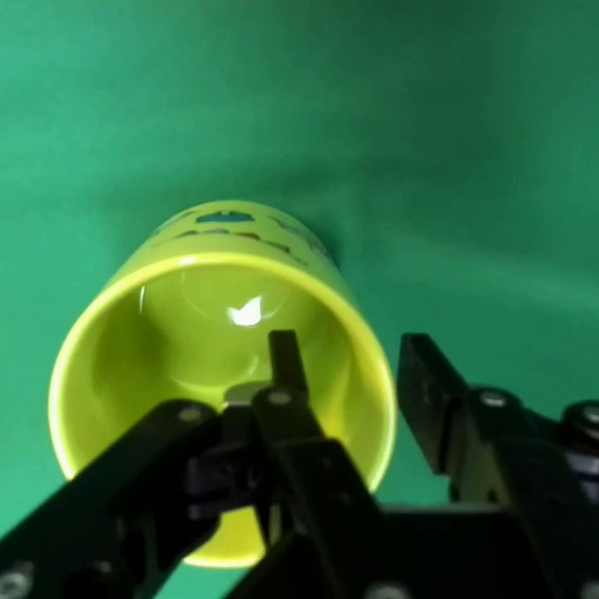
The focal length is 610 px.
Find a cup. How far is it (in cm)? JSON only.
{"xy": [224, 325], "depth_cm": 23.9}
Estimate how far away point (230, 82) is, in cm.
21.4
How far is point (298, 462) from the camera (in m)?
0.097
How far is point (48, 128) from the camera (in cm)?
21.9
